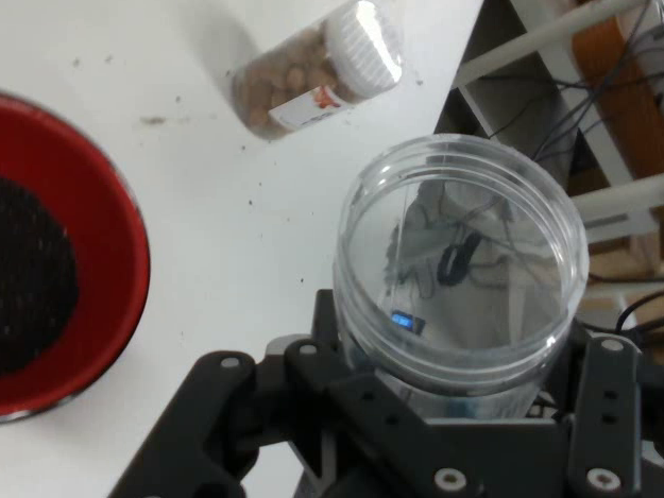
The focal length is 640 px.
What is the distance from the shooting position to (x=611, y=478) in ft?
0.33

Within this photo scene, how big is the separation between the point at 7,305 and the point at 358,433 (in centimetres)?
26.8

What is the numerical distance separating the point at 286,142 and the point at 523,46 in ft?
2.99

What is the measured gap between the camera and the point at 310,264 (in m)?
0.52

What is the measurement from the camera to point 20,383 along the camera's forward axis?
30.7 centimetres

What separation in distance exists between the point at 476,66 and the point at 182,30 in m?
1.00

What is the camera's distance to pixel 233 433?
0.14 meters

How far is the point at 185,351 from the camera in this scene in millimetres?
423

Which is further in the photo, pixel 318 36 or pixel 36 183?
pixel 318 36

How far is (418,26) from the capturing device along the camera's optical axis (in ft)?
2.38

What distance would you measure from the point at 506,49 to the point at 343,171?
0.87 meters

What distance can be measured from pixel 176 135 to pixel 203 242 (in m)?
0.08

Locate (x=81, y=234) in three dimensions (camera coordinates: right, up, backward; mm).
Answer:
(-138, 8, -356)

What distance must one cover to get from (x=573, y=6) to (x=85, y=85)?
124.3cm

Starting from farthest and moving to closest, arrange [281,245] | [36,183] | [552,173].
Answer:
1. [552,173]
2. [281,245]
3. [36,183]

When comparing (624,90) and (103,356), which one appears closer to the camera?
(103,356)

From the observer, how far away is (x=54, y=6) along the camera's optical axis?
0.40 m

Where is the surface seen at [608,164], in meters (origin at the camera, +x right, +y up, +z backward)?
(0.609, 0.188, -1.430)

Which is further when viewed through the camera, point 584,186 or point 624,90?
point 584,186

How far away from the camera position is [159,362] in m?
0.41

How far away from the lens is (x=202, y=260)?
446 mm

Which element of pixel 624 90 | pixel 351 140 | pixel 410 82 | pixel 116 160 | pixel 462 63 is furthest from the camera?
pixel 462 63

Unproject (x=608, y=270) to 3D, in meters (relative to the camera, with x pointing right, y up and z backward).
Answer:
(0.750, -0.058, -1.761)
